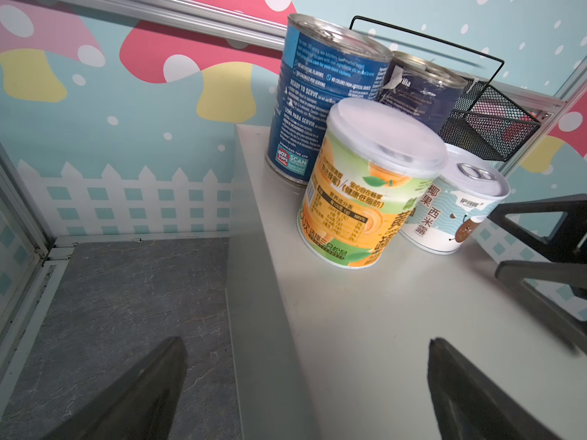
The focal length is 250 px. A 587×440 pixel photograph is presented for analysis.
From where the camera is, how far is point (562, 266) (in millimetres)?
160

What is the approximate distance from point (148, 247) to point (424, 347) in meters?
0.571

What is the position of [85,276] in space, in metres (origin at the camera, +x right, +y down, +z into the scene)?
(-0.393, 0.099, 0.488)

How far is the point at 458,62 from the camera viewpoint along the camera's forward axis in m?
0.494

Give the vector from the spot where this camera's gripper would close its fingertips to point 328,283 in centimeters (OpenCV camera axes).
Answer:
(2.0, -0.8, 7.0)

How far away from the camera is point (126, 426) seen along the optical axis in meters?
0.071

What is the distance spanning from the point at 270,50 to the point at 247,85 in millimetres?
69

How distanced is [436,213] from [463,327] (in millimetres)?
76

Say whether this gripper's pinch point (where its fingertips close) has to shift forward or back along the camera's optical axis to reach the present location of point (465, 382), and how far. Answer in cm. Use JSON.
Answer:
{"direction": "back", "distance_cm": 2.4}

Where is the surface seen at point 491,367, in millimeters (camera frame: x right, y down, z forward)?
(123, 86, 150)

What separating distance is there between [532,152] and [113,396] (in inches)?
39.68

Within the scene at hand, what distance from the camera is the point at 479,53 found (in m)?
0.463

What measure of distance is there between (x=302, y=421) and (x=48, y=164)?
0.574m

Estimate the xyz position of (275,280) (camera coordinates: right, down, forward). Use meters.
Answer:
(-0.011, 0.036, 0.161)

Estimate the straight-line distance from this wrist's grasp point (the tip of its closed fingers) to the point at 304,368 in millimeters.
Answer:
39

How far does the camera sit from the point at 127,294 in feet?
1.578

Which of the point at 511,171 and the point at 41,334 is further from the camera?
the point at 511,171

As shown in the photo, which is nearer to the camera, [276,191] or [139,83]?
[276,191]

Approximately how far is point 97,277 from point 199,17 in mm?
464

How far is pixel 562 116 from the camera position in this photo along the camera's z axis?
624 mm

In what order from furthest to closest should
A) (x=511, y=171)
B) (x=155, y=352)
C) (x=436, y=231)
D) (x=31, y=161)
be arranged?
(x=511, y=171), (x=31, y=161), (x=436, y=231), (x=155, y=352)

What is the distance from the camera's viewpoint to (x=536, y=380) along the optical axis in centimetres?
15.0

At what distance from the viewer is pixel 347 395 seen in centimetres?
12.3

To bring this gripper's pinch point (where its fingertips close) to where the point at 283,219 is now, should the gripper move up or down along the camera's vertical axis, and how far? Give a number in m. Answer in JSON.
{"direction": "up", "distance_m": 0.049}

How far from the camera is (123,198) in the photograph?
0.530m

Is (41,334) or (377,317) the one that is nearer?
(377,317)

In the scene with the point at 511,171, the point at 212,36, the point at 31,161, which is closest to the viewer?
the point at 212,36
